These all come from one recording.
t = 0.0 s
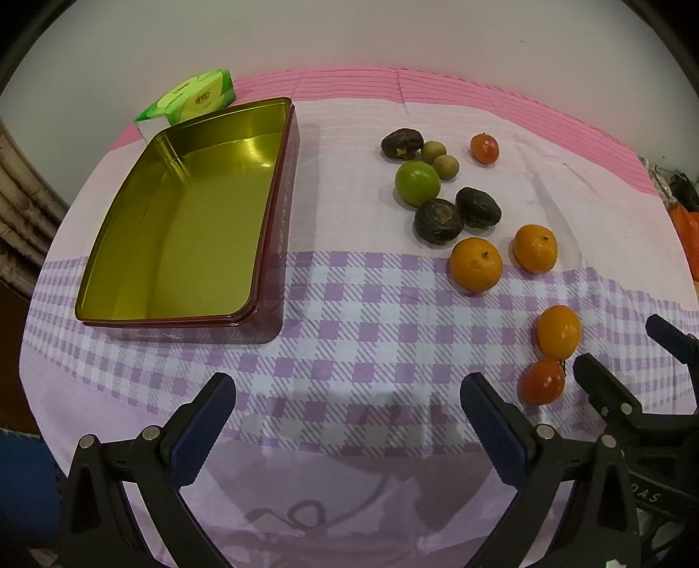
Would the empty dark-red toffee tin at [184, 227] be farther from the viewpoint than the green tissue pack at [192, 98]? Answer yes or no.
No
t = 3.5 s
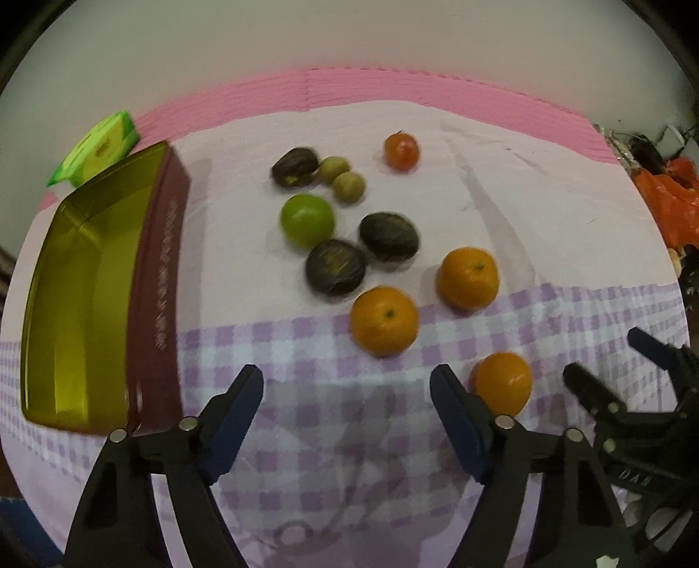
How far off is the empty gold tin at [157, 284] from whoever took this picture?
14.0 cm
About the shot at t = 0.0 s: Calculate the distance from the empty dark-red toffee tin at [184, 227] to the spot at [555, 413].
34.9 cm
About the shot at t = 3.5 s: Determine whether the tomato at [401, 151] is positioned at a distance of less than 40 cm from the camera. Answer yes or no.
Yes
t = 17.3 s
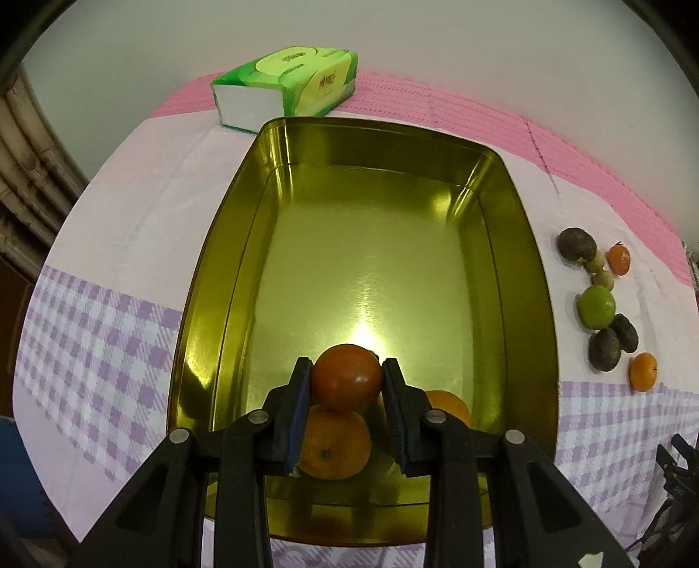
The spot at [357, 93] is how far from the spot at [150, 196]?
26.4 cm
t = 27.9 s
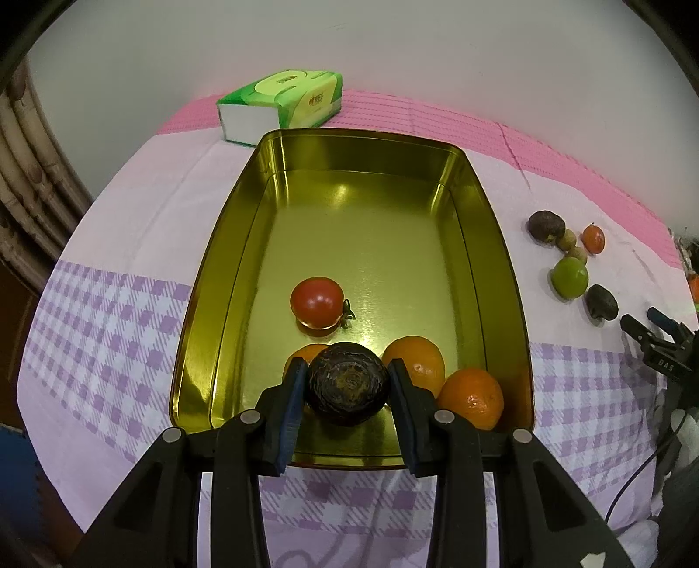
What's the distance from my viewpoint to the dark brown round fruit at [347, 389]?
10.3 cm
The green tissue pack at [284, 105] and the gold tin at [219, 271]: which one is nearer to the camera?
The gold tin
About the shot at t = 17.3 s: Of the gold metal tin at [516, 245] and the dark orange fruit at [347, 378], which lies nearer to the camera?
The dark orange fruit
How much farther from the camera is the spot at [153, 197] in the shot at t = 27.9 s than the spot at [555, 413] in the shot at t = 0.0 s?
8.1 cm
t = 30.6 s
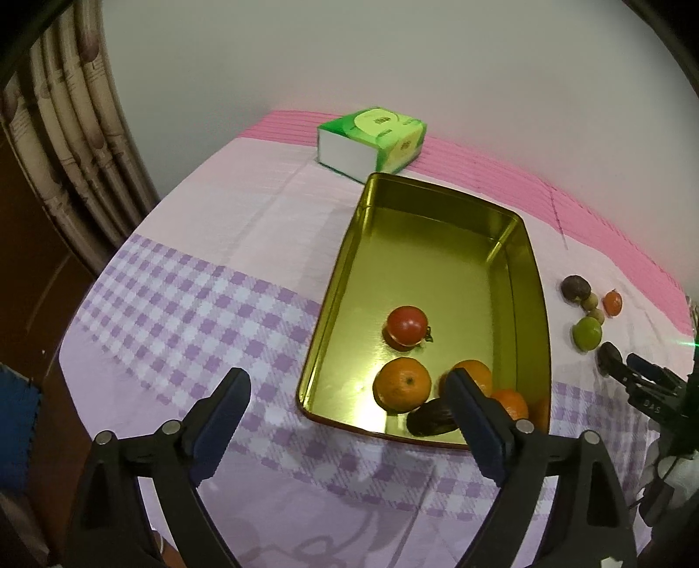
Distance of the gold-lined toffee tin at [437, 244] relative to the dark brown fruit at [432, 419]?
18.0 cm
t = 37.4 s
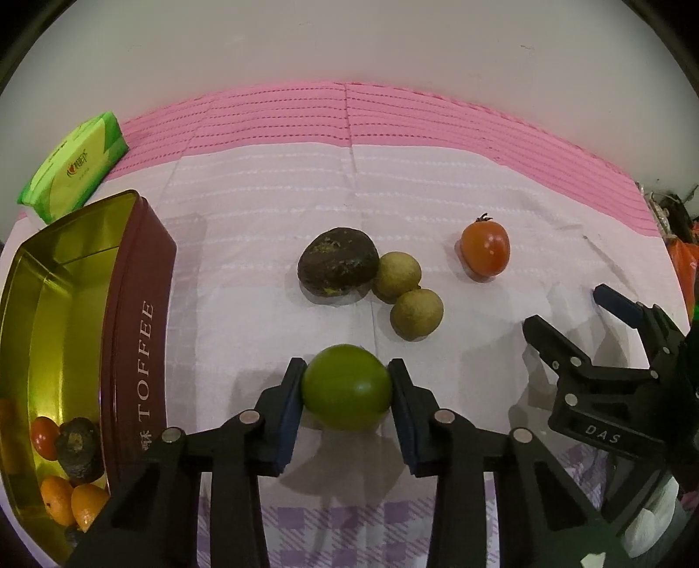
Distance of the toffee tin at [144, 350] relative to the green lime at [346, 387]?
10.1 cm
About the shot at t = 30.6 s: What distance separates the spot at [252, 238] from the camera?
26.2 cm
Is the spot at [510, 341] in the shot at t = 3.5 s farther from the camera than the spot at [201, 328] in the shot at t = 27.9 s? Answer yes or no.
Yes
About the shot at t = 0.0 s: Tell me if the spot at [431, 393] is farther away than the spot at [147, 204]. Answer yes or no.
No
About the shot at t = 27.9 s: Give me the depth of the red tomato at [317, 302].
14.9 cm
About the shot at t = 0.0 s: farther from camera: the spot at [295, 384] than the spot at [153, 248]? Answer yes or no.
No
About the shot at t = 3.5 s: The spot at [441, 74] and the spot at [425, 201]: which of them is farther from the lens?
The spot at [441, 74]
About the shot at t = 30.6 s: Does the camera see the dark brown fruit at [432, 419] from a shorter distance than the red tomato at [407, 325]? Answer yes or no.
Yes
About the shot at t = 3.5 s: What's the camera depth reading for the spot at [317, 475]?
12.8 cm
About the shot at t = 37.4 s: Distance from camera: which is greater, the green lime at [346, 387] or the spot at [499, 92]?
The spot at [499, 92]
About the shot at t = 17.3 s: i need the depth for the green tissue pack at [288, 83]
16.6 cm
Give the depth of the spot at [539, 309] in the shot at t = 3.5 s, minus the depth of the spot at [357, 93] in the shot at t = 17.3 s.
-10.7 cm
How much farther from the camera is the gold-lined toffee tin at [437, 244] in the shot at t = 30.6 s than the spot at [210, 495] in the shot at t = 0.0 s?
14.1 cm
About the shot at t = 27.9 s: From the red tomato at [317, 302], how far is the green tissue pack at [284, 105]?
20.4 cm
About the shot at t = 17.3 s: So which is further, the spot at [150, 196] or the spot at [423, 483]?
The spot at [150, 196]
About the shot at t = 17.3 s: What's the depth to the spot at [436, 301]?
16.2 cm
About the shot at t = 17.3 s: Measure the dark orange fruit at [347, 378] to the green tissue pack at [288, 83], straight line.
22.2 cm
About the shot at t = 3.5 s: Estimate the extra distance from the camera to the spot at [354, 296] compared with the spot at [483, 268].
2.4 cm
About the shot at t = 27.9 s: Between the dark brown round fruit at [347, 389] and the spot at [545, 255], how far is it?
23.7 cm
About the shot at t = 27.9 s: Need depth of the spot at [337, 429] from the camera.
14.1 cm
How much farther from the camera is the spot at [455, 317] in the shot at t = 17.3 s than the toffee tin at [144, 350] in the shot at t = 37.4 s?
5.5 cm
